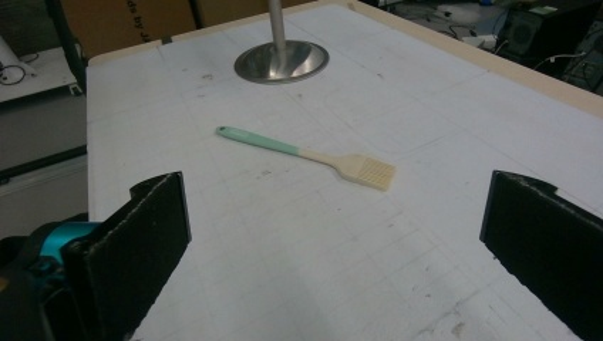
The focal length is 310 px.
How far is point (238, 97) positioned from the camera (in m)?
0.413

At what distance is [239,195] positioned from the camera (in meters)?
0.286

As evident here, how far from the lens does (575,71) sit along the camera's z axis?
1.346 meters

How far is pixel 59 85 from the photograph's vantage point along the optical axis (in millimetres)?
1679

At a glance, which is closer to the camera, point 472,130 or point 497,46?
point 472,130

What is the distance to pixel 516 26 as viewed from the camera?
136.8cm

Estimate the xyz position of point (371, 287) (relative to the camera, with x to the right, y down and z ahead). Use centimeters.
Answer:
(4.9, 8.2, 21.5)

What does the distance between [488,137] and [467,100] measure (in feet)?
0.234

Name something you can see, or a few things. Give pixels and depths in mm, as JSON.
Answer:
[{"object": "brush", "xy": [306, 152], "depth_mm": 315}]

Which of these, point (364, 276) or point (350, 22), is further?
point (350, 22)

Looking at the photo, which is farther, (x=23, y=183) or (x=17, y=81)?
(x=17, y=81)

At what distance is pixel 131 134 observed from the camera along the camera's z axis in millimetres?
369

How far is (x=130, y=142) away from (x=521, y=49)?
1639 mm

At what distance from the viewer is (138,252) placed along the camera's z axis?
68 mm

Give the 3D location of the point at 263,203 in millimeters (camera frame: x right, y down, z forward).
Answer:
(-34, 31, 277)

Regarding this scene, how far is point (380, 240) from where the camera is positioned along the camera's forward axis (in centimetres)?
24.1

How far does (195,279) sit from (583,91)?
1.585ft

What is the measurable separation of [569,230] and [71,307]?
97mm
